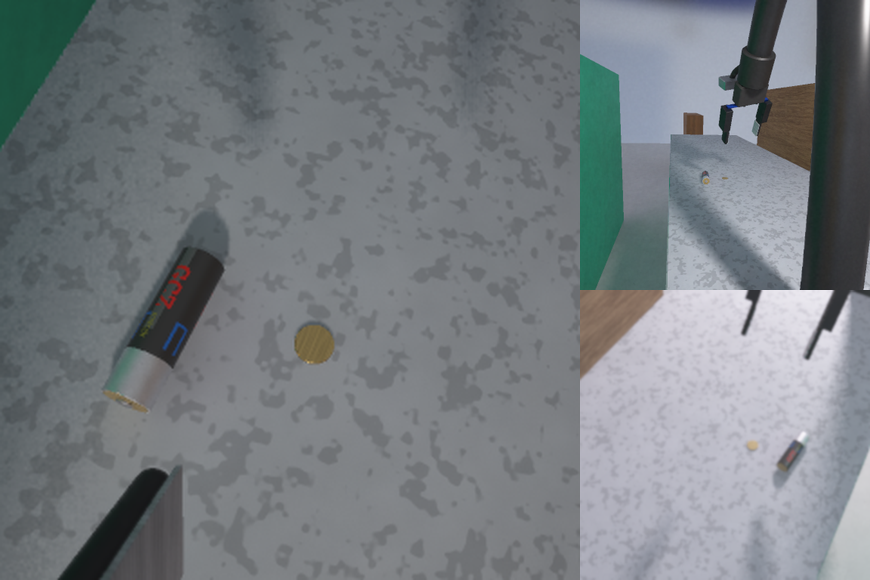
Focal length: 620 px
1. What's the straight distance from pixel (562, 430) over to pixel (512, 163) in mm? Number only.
152
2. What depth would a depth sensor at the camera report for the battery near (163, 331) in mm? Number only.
258
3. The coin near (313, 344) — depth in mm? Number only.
284
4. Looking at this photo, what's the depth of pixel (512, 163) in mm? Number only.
342
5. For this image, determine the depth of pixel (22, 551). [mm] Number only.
241
